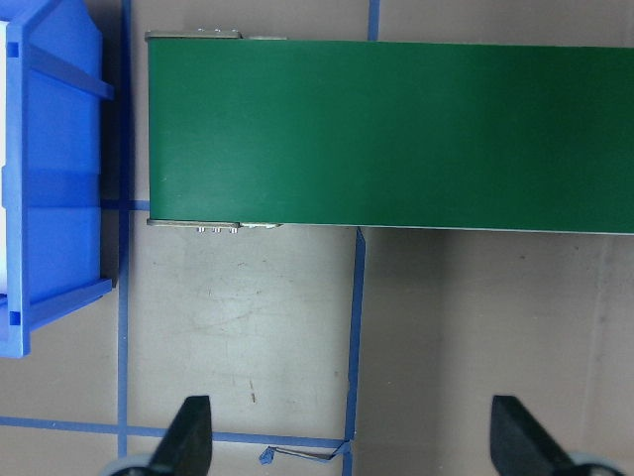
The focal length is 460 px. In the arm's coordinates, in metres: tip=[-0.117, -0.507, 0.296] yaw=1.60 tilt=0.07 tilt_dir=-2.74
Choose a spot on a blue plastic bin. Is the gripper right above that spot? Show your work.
Blue plastic bin: at (55, 89)
Where the gripper would land: (342, 282)
Gap right in the picture ~ -0.226 m
Gap up in the picture ~ 0.174 m
Picture right, in the arm's axes = (cos(yaw), sin(yaw)) = (cos(1.60), sin(1.60)) = (-0.029, 1.000)
Picture up, in the arm's axes = (-sin(yaw), cos(yaw)) = (-1.000, -0.029)
Move = gap right * picture right + gap up * picture up = -0.226 * (-0.029, 1.000) + 0.174 * (-1.000, -0.029) = (-0.167, -0.231) m
Goal = tip + move = (-0.117, -0.507) + (-0.167, -0.231) = (-0.284, -0.738) m
Distance to move = sqrt((-0.167)**2 + (-0.231)**2) = 0.285 m
Lined up (within 0.02 m)? 0.285 >= 0.02, so no
